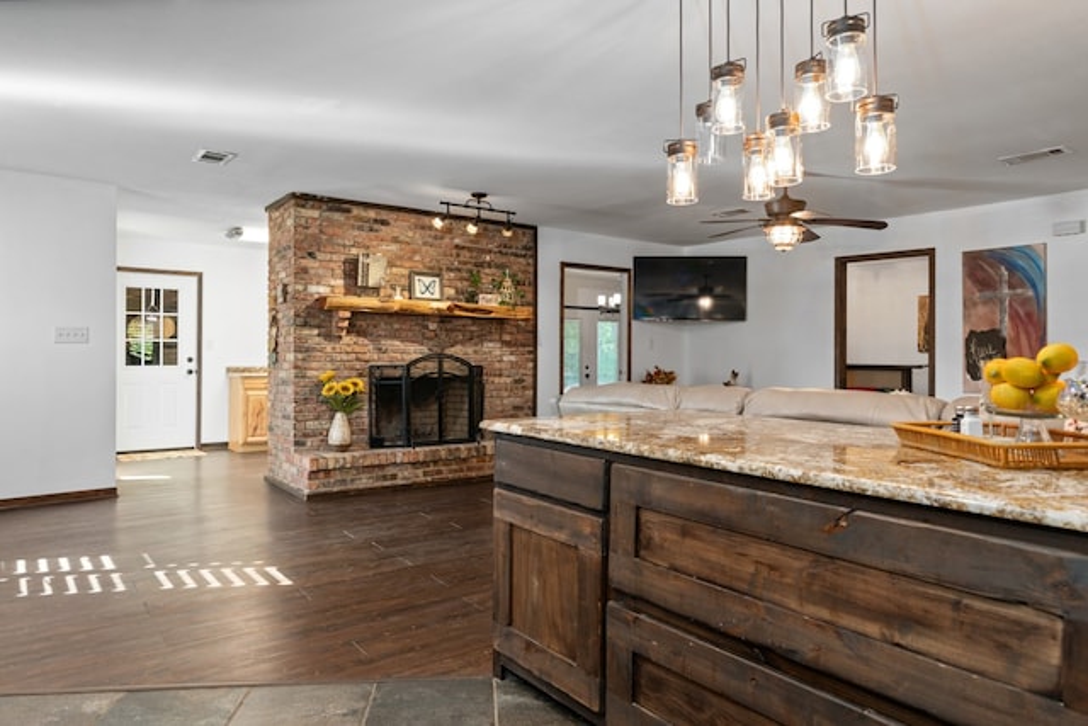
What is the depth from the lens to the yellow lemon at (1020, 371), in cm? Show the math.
Edge pixels: (1001, 373), (1044, 373)
True size across the view ≈ 9.2 cm
Size in the image = 1044 - 1001 = 43 px
Focal length ≈ 720 px
Depth = focal length · true size / size in the image = 720 · 9.2 / 43 = 154.0 cm
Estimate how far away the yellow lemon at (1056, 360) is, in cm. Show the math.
Edge pixels: (1035, 358), (1078, 358)
True size across the view ≈ 9.2 cm
Size in the image = 1078 - 1035 = 43 px
Depth = focal length · true size / size in the image = 720 · 9.2 / 43 = 154.0 cm
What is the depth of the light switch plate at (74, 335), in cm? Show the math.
Edge pixels: (53, 335), (90, 335)
True size across the view ≈ 26.7 cm
Size in the image = 90 - 53 = 37 px
Depth = focal length · true size / size in the image = 720 · 26.7 / 37 = 519.6 cm
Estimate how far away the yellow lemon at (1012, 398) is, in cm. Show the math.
Edge pixels: (989, 394), (1031, 399)
True size across the view ≈ 9.1 cm
Size in the image = √((1031 - 989)² + (399 - 394)²) = 42 px
Depth = focal length · true size / size in the image = 720 · 9.1 / 42 = 156.0 cm
